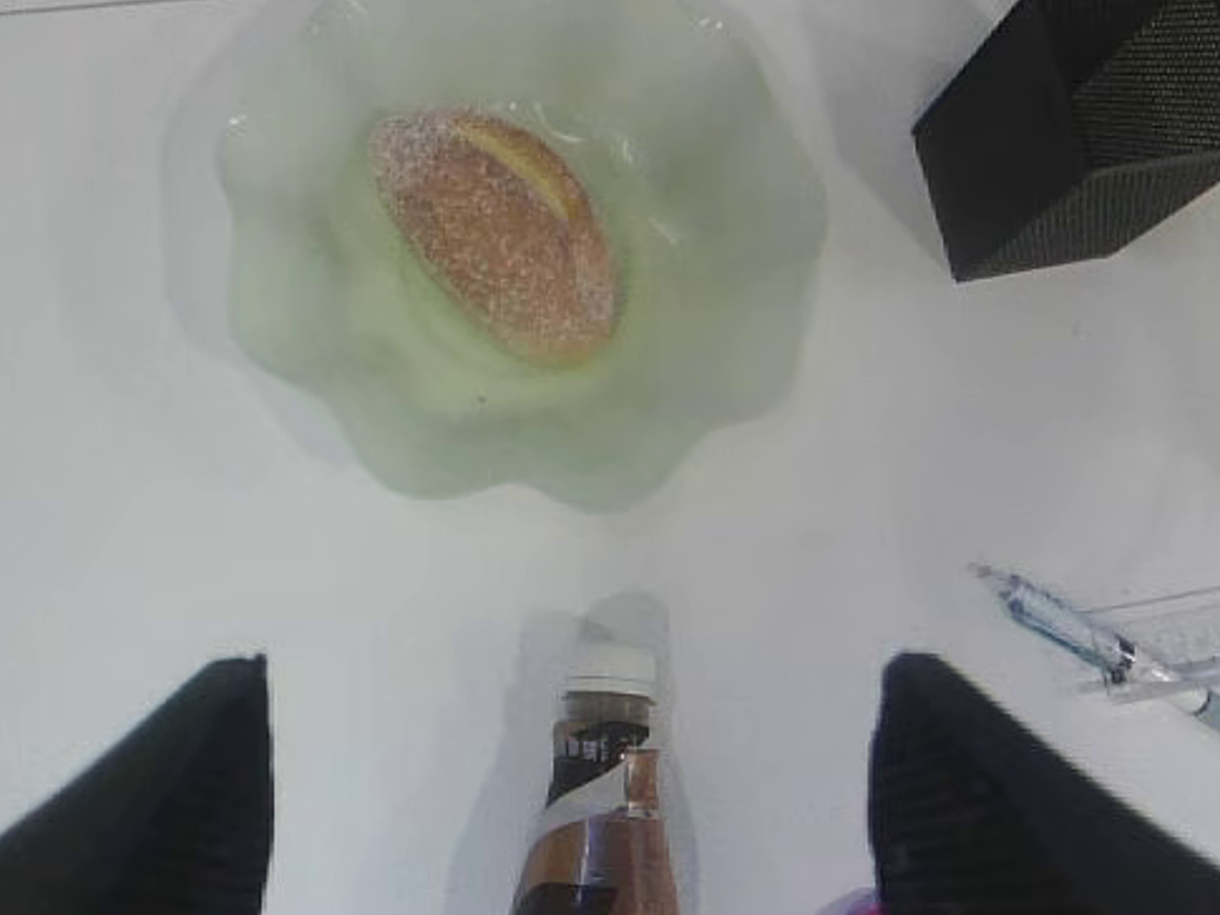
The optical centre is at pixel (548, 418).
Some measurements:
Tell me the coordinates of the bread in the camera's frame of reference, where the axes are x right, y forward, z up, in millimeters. (-21, 428, 74)
